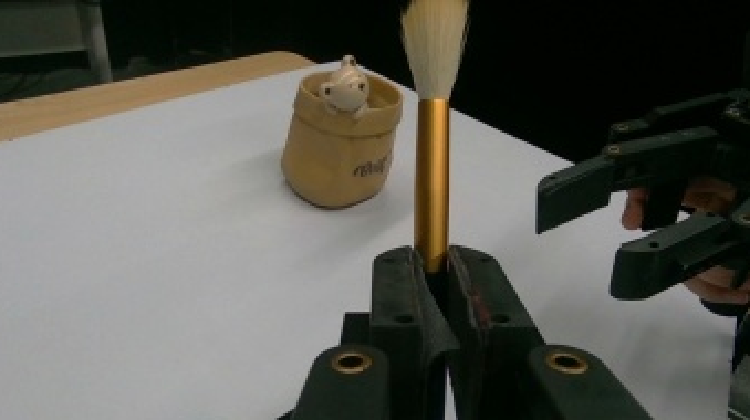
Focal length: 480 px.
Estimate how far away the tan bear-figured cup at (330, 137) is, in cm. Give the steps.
Physical size ≈ 7.5 cm
Opposite edges: (291, 128), (392, 151)
Apparent size = √((392 - 291)² + (151 - 128)²) = 104 px
Distance = focal length × physical size / apparent size = 480 × 7.5 / 104 = 34.6 cm
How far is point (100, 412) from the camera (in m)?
0.21
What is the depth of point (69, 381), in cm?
22.1
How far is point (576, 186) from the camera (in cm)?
20.6
